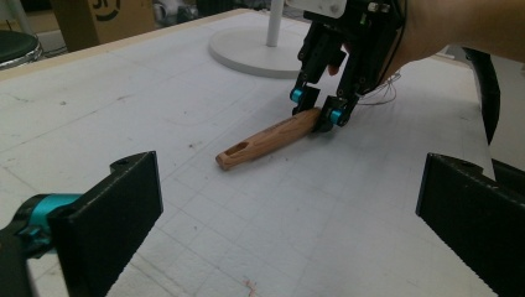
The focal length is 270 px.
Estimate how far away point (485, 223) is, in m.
0.071
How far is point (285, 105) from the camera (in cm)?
33.5
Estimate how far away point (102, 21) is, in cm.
131.6
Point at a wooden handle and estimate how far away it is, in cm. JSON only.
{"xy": [286, 131], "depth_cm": 25.9}
